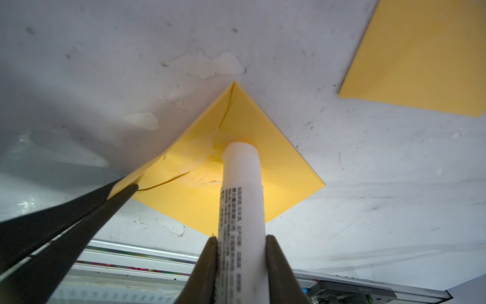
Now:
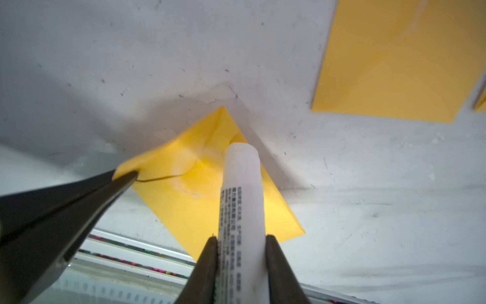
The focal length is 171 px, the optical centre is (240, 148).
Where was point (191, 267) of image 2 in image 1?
[181, 264]
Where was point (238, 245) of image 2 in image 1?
moved
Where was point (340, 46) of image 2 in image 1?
[392, 10]
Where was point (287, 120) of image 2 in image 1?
[307, 106]
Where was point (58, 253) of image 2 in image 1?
moved
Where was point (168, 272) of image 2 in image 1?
[150, 269]
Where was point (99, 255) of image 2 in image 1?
hidden
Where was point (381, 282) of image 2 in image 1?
[364, 262]
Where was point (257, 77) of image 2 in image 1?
[277, 45]
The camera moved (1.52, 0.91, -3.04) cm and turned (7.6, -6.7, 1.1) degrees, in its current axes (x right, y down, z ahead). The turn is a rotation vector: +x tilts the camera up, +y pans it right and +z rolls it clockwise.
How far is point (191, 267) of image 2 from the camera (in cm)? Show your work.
In image 1: (181, 264)
Lens distortion: small, but non-square pixels can throw off triangulation
Depth by eye ≈ 20.7 cm
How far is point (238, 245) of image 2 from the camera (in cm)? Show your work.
In image 1: it moved, so can't triangulate
Depth by eye ≈ 7.6 cm
